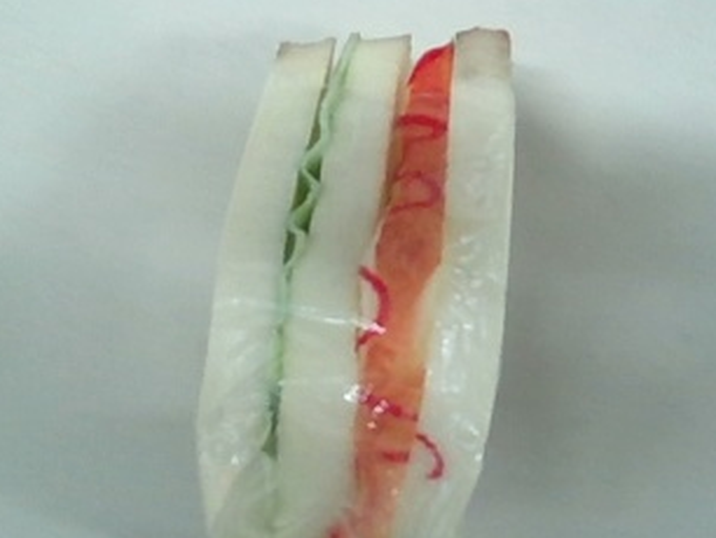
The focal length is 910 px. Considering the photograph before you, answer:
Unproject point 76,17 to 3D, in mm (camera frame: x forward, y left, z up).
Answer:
(223, 67, 60)

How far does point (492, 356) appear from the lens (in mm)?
139

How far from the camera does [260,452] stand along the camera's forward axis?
13.6cm

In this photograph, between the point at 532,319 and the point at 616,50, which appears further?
the point at 532,319

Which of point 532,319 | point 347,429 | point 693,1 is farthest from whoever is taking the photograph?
point 532,319

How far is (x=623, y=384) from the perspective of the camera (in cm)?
24.4

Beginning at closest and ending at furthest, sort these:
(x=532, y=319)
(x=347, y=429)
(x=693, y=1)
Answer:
(x=347, y=429)
(x=693, y=1)
(x=532, y=319)

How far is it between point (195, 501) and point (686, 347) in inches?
5.74

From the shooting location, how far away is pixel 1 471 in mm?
265

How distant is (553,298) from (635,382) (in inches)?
1.34

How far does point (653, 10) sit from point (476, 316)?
0.370 feet

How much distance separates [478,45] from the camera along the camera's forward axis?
17.3 cm

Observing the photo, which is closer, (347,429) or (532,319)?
(347,429)

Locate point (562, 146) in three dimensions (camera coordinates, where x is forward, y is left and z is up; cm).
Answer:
(22.5, -5.1, 3.0)

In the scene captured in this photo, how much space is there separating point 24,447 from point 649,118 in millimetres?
193

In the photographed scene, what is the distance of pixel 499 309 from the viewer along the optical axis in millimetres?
141

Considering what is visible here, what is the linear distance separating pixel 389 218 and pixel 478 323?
23 mm

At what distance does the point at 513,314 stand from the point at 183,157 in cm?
9.4

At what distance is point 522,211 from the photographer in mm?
231

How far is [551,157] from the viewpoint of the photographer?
22.6 cm

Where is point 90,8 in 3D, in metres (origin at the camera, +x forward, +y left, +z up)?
(0.222, 0.064, 0.062)

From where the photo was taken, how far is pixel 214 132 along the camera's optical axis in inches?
9.04

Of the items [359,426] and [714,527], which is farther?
[714,527]
